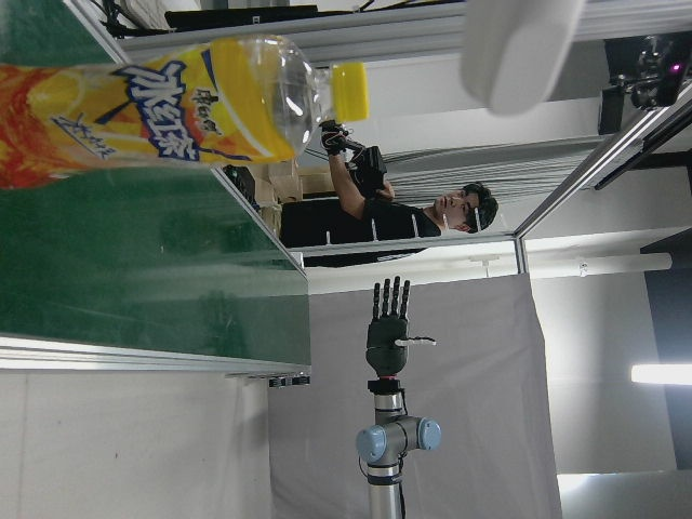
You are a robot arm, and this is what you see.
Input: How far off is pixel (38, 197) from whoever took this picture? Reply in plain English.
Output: From the viewpoint of this photo, pixel (38, 197) is 27.3cm away.
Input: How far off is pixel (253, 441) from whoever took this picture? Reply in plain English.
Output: From the viewpoint of this photo, pixel (253, 441) is 134.0cm away.
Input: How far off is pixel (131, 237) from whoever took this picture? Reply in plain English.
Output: From the viewpoint of this photo, pixel (131, 237) is 37.9cm away.
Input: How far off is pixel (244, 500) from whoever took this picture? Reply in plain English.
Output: From the viewpoint of this photo, pixel (244, 500) is 125.1cm away.
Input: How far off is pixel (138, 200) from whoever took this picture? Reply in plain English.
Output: From the viewpoint of this photo, pixel (138, 200) is 39.3cm away.
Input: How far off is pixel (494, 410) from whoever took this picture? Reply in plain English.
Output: From the viewpoint of this photo, pixel (494, 410) is 144.5cm away.
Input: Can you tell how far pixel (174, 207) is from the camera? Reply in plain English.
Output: Seen from the camera, pixel (174, 207) lies at a depth of 46.8cm.
